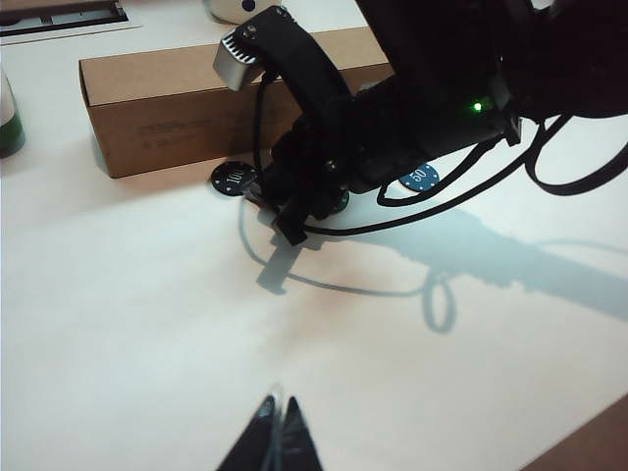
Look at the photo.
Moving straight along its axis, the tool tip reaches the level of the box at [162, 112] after 10.7 inches.
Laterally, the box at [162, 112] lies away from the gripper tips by 4.4 inches left.
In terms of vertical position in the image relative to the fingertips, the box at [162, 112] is further up.
